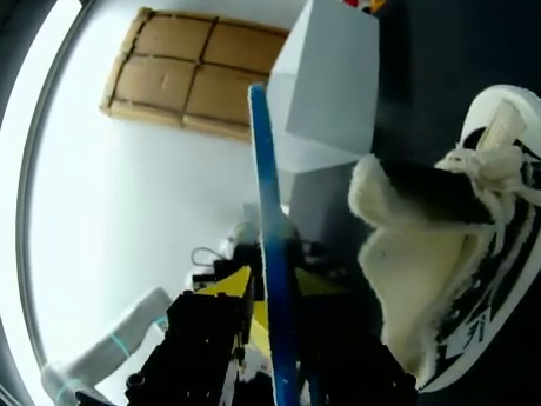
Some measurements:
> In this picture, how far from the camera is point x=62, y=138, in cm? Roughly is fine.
127 cm
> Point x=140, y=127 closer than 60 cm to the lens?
no
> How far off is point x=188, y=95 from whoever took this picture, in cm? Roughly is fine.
131 cm
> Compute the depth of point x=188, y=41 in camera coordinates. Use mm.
1283 mm
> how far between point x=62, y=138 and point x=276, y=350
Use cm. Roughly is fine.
196 cm
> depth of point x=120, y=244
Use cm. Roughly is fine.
140 cm
